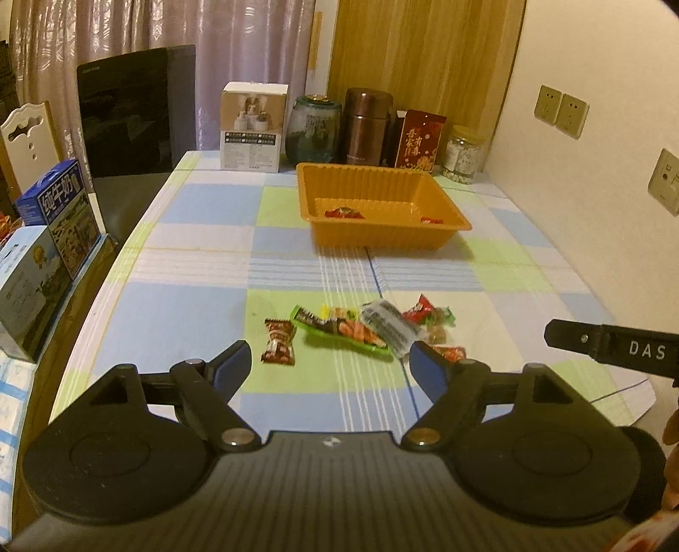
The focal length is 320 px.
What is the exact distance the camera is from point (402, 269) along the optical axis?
469 mm

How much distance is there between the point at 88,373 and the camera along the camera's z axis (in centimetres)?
25.6

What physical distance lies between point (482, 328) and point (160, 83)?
0.902m

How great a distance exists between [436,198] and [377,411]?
0.413 meters

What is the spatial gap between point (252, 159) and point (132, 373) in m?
0.633

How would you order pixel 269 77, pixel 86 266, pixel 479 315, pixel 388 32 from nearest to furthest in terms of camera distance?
pixel 479 315
pixel 388 32
pixel 86 266
pixel 269 77

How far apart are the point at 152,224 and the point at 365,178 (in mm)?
400

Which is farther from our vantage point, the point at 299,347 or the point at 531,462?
the point at 299,347

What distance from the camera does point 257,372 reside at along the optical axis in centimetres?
30.8

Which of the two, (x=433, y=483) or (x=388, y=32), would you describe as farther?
(x=388, y=32)

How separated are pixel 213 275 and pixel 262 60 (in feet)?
4.273

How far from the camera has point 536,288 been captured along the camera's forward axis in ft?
1.560

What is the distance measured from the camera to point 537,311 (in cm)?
43.1

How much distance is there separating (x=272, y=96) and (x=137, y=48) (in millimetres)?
1188

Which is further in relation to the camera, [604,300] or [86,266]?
[86,266]

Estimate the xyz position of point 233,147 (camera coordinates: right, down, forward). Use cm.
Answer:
(-20.9, -25.9, 61.9)

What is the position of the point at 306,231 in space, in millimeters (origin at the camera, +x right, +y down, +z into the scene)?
(-42, -62, 515)

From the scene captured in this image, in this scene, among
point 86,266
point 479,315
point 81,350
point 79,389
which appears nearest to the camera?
point 79,389

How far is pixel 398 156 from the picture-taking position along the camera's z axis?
0.718 metres

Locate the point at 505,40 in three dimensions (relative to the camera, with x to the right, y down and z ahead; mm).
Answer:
(469, -619, 598)

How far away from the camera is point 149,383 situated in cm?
8.3

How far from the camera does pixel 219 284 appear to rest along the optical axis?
39.5 centimetres

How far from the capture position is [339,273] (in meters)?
0.449
